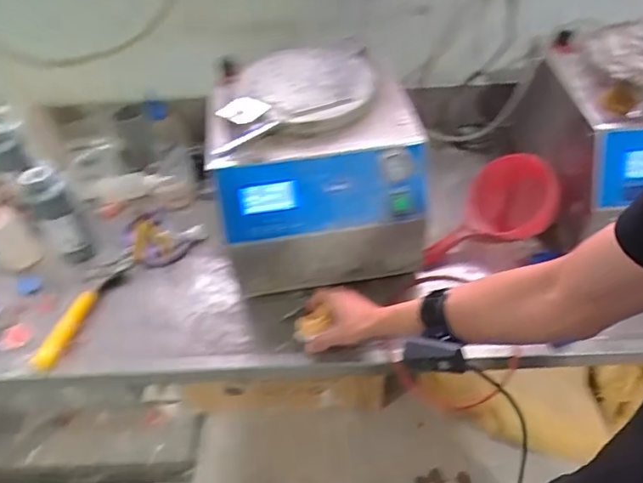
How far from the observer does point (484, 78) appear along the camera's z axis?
998 mm

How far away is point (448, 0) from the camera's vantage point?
896 millimetres

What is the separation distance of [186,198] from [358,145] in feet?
0.863

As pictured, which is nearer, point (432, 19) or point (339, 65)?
point (339, 65)

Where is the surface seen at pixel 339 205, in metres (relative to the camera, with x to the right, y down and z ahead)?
(0.026, -0.053, 0.716)

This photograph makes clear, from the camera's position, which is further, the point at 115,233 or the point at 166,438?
the point at 166,438

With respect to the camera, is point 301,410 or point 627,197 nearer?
point 627,197

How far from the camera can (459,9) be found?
35.22 inches

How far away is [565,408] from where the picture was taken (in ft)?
3.481

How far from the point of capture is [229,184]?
70.0 centimetres

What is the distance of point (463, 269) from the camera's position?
0.832 m

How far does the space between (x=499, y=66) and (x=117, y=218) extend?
78.5 cm

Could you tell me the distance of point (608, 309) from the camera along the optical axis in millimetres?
414

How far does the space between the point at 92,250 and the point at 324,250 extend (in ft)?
1.446

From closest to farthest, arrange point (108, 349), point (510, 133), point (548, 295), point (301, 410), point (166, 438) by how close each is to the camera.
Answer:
1. point (548, 295)
2. point (108, 349)
3. point (510, 133)
4. point (301, 410)
5. point (166, 438)

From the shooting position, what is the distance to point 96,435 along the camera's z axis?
1384 millimetres

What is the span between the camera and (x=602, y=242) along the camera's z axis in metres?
0.404

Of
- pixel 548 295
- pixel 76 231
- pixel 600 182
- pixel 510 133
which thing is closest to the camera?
pixel 548 295

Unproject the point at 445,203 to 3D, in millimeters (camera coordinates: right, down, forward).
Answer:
(246, -75, 966)

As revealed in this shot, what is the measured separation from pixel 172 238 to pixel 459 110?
25.07 inches

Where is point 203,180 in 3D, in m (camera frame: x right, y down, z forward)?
(-0.169, -0.087, 0.699)

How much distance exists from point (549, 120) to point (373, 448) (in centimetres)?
82.5

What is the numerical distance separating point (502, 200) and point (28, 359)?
836 millimetres
